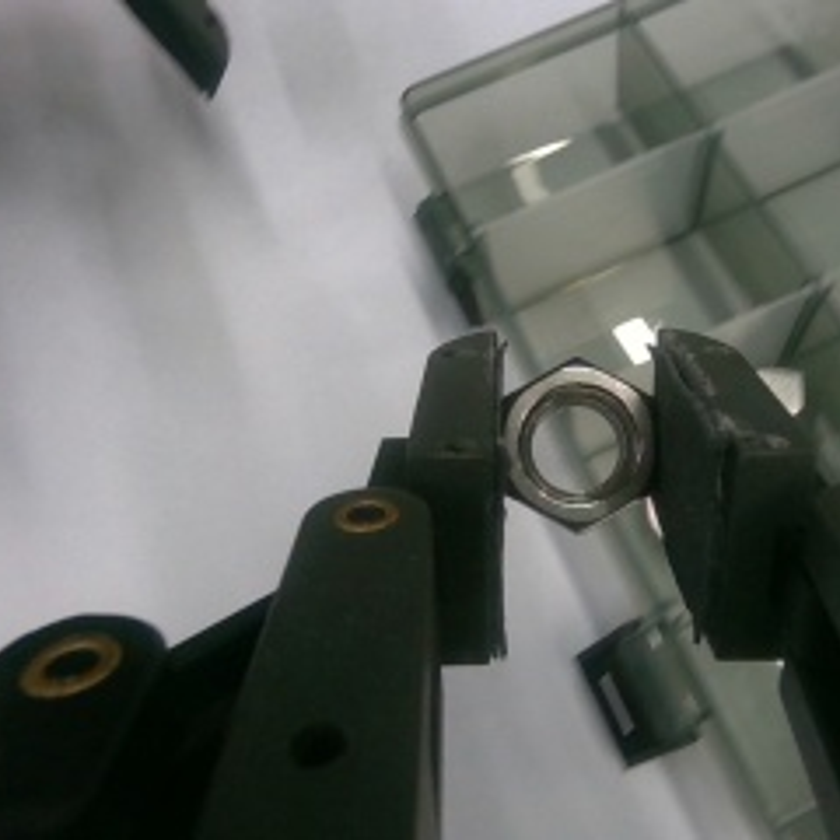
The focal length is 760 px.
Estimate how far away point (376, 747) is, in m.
0.049
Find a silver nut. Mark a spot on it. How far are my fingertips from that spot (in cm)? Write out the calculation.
Where the fingertips would meet: at (584, 464), depth ≈ 11.2 cm
Silver nut: at (572, 386), depth ≈ 9.5 cm
Forward = object depth - fingertip depth = 9.5 - 11.2 = -1.7 cm
Right of the fingertips ≈ -0.3 cm
Down from the fingertips ≈ -1.1 cm
Distance = √(forward² + right² + down²) = √((-1.7)² + (-0.3)² + (-1.1)²) = 2.0 cm
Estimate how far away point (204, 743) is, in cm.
6.4
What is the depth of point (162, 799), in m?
0.058
